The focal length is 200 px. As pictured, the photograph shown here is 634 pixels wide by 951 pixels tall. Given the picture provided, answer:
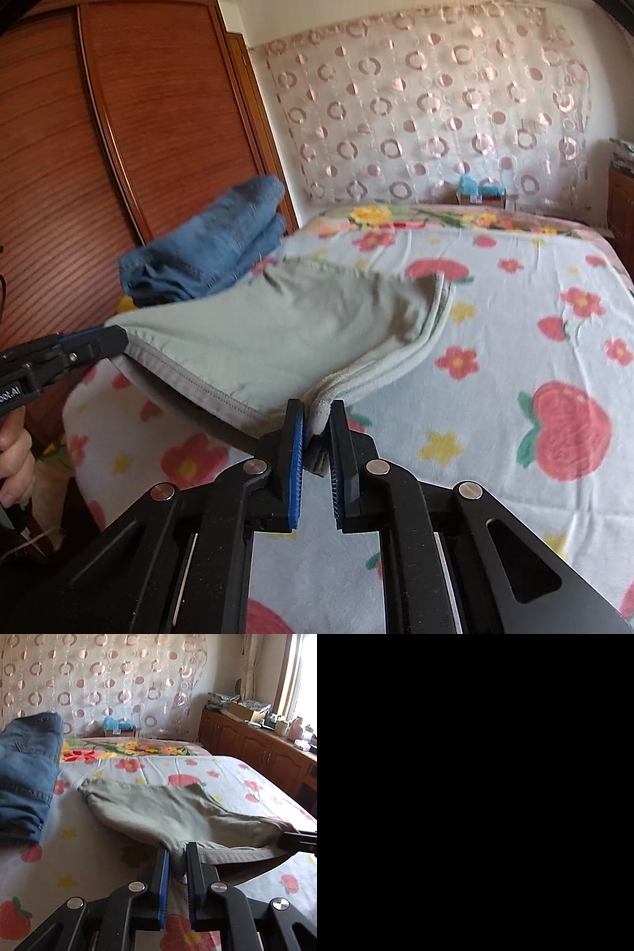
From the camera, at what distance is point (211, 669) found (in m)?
1.875

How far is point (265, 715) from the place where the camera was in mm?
1627

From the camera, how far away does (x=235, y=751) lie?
1734 millimetres

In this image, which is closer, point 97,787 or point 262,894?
point 262,894

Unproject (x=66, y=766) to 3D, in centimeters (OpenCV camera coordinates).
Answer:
(-20.2, -5.8, 40.9)

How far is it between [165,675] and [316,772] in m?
1.631

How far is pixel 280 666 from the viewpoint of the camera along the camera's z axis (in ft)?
4.632

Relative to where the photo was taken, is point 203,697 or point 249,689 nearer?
point 249,689

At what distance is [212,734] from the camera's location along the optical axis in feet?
6.564

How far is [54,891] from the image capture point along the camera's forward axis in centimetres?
17.6

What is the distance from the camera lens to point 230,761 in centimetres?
55.0

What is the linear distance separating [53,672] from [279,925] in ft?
6.944

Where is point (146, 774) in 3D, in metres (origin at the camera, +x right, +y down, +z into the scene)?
(-0.024, -0.035, 0.411)

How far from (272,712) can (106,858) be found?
6.665ft

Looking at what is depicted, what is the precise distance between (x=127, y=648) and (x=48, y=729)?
178.2 cm

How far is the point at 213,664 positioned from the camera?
1.839 metres

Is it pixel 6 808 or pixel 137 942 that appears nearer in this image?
pixel 137 942

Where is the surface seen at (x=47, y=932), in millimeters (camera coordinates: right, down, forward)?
(-40, 47, 49)

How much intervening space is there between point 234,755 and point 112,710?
1.265 meters

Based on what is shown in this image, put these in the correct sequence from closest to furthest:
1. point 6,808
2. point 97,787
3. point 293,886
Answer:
point 6,808 < point 293,886 < point 97,787

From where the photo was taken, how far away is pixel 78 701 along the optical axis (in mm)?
1703

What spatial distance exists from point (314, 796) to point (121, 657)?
2.077 m

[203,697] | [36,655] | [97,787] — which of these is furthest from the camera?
[203,697]
